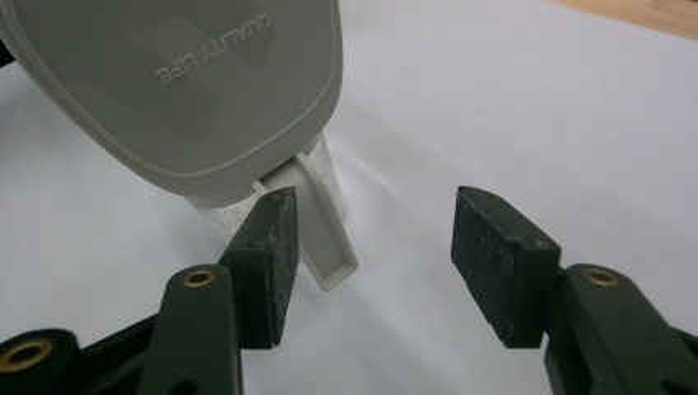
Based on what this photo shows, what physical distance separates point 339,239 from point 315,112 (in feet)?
0.193

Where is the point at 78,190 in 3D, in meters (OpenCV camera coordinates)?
(-0.219, -0.006, 0.287)

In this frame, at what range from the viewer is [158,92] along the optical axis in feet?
0.293

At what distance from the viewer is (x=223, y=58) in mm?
94

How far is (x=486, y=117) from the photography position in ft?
0.828

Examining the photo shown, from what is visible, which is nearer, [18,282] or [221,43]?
[221,43]

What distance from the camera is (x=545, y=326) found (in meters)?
0.072

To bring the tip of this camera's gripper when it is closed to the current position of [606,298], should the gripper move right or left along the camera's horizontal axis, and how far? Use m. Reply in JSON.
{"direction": "right", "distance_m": 0.036}

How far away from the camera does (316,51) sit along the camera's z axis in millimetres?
109

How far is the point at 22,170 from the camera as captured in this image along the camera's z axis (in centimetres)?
31.7

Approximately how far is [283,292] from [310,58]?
0.229 feet

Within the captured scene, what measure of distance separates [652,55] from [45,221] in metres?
0.472

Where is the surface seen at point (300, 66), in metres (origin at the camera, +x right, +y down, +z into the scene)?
(-0.015, -0.040, 0.109)

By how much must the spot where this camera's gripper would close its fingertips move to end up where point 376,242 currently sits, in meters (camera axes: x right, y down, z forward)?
(0.007, 0.020, 0.096)

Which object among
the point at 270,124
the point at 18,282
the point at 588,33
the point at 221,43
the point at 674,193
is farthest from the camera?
the point at 588,33

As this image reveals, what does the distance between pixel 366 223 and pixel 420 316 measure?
0.211ft

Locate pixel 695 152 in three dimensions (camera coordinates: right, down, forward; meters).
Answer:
(0.200, -0.026, 0.205)

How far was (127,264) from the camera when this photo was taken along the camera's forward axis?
23.4 centimetres

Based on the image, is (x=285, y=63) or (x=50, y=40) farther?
(x=285, y=63)

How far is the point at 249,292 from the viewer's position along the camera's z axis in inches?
2.83

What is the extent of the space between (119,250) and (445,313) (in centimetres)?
21.5

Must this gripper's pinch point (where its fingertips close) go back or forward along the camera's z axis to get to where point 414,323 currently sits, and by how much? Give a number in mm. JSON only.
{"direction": "forward", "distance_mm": 64}

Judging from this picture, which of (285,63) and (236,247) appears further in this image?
(285,63)

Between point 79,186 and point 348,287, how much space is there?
24.5 cm

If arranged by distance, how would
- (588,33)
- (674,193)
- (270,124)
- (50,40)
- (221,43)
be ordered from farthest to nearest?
(588,33), (674,193), (270,124), (221,43), (50,40)

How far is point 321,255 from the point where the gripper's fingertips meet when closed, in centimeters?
5.5

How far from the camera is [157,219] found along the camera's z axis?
252 mm
